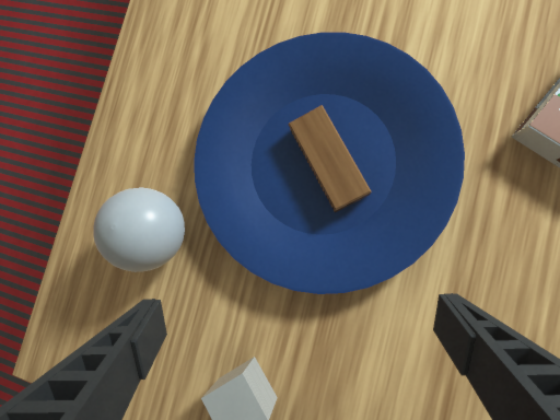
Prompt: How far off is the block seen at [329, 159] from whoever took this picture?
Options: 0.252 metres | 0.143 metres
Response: 0.252 metres

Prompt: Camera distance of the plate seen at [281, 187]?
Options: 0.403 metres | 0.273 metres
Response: 0.273 metres

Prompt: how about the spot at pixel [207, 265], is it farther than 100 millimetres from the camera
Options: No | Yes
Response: Yes

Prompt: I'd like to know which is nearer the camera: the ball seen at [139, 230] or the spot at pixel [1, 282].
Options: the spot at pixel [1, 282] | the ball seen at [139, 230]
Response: the ball seen at [139, 230]

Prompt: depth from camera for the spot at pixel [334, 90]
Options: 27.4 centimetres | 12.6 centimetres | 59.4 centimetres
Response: 27.4 centimetres

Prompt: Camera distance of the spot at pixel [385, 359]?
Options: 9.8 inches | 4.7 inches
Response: 9.8 inches

